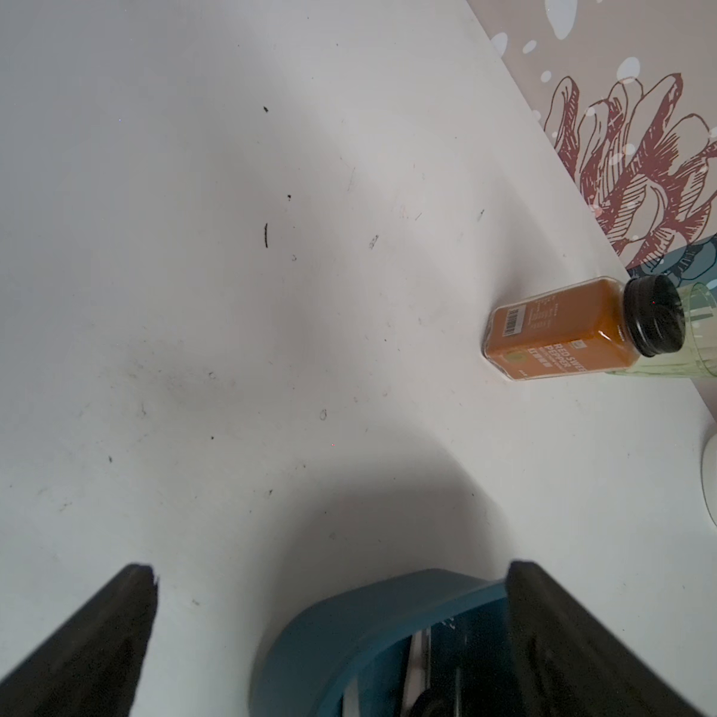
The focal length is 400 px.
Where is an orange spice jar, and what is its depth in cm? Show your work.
Location: (588, 327)
Edge pixels: (578, 284), (587, 372)
Span in the image = √((587 − 578)² + (372 − 284)²) = 88 px
Real span ≈ 5.3 cm
Depth = focal length × real span ÷ span in the image = 400 × 5.3 ÷ 88 = 24.1 cm
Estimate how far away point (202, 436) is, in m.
0.19
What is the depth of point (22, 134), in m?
0.17
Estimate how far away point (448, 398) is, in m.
0.28
